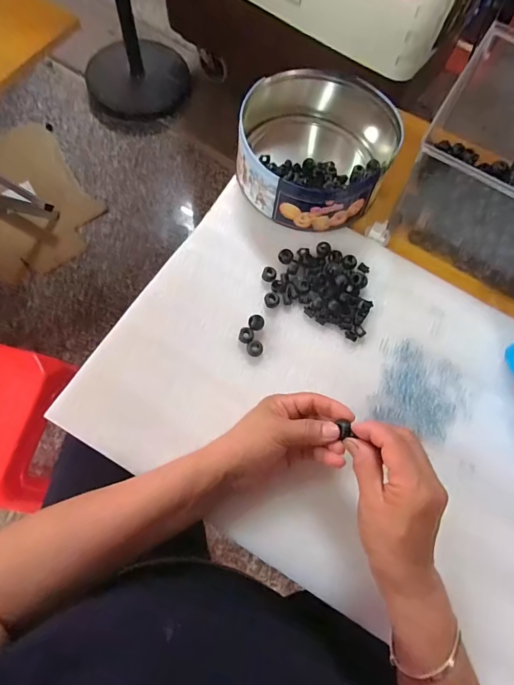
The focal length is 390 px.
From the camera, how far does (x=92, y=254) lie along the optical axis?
1.042 meters

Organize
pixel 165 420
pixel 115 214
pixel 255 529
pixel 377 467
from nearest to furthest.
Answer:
pixel 377 467
pixel 255 529
pixel 165 420
pixel 115 214

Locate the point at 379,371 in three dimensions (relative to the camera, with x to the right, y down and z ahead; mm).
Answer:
(135, 32, 433)

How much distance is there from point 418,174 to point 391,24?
47.0 centimetres

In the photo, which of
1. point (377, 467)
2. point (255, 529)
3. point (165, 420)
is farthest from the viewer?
point (165, 420)

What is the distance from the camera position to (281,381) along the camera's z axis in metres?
0.429

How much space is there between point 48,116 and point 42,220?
0.384 m

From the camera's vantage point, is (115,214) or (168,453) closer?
(168,453)

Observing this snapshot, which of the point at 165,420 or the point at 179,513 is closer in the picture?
the point at 179,513

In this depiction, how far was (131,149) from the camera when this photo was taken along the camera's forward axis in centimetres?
115.8

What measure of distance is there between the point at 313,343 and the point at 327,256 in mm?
109

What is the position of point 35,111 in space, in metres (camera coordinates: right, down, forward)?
(-0.679, -0.706, 1.194)

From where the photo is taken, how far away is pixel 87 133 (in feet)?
3.888

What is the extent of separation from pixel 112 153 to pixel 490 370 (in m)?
1.156

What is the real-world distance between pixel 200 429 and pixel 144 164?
0.988 metres

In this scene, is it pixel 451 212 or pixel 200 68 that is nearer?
pixel 451 212

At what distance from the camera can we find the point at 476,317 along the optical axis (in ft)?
1.513

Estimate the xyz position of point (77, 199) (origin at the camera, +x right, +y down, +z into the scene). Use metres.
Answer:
(-0.503, -0.399, 1.091)

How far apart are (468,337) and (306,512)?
27.1cm

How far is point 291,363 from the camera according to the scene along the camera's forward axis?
433mm

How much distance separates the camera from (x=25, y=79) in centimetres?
122.1

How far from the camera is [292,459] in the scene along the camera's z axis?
380 millimetres

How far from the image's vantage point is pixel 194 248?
18.03 inches
